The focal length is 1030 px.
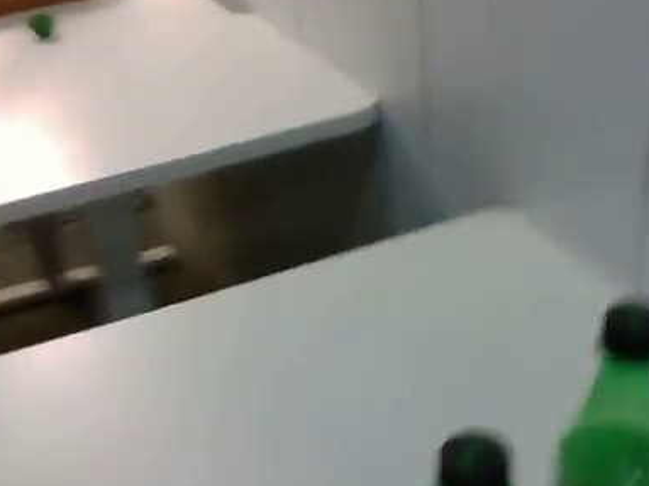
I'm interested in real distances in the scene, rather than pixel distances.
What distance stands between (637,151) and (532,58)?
0.560 feet

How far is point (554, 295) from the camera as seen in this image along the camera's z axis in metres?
0.955

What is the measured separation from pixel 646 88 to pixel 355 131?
23.46 inches

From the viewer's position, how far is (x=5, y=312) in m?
2.417

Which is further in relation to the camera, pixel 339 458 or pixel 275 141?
pixel 275 141

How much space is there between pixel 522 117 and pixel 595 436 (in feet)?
1.927

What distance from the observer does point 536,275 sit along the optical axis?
38.86 inches

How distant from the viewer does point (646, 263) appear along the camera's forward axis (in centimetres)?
88.8

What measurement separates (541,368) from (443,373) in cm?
8.3

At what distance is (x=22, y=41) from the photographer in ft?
5.743

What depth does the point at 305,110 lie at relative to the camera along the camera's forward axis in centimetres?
138.5

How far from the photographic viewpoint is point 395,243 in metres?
1.063

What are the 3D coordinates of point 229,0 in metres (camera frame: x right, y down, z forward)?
(-0.167, -0.430, 1.899)

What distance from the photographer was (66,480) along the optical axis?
0.773 metres

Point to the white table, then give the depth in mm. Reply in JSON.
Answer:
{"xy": [187, 444], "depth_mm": 799}

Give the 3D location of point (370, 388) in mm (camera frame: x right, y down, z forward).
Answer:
(38, 121, 846)

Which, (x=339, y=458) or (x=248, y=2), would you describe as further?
(x=248, y=2)

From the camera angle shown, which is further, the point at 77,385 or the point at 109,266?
the point at 109,266
